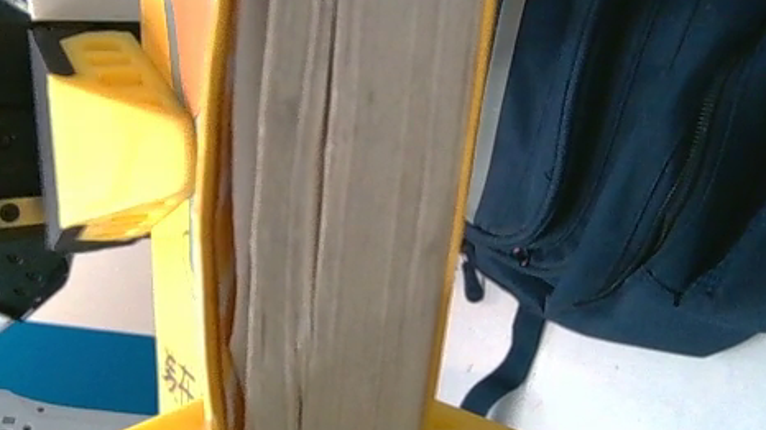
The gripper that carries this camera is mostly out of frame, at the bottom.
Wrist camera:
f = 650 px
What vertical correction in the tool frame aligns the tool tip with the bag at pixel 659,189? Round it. 4 cm down
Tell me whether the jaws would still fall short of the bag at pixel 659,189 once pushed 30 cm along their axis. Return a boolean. False
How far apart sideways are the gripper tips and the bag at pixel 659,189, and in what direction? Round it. 13 cm right
